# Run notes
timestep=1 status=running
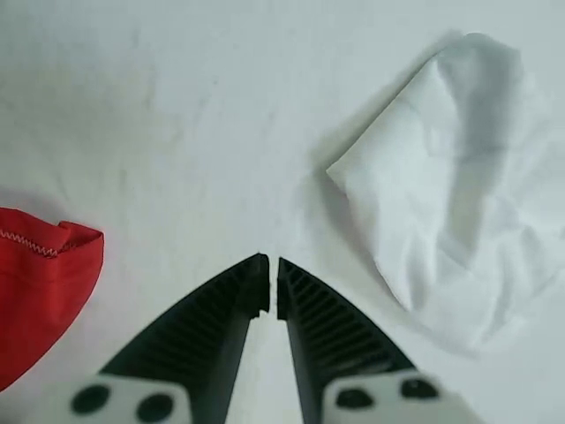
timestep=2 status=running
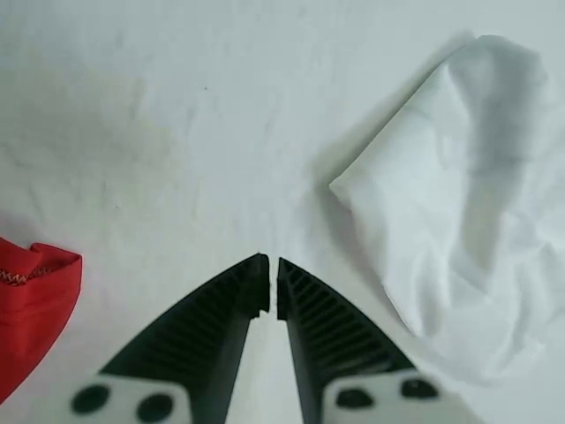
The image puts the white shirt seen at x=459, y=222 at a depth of 22.9 centimeters.
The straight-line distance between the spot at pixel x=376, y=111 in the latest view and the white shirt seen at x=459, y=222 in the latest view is 8.0 centimeters.
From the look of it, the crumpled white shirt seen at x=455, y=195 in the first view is 25.0 centimeters from the camera.
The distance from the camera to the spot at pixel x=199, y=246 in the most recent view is 21.6 centimeters.
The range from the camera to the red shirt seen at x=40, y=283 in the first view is 21.5 centimeters.
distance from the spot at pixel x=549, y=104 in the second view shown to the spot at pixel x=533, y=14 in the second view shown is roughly 7.6 centimeters
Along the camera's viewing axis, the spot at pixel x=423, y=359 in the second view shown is 24.5 centimeters out.
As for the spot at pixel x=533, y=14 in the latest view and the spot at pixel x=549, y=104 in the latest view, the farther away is the spot at pixel x=533, y=14 in the latest view.
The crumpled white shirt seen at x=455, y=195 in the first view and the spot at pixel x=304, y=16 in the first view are 14.5 centimeters apart.
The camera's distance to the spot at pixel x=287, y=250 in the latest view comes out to 22.6 centimeters.
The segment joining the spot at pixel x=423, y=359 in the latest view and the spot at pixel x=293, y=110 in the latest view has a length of 16.9 centimeters.
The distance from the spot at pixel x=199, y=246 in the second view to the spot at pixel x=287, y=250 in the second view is 4.9 centimeters.
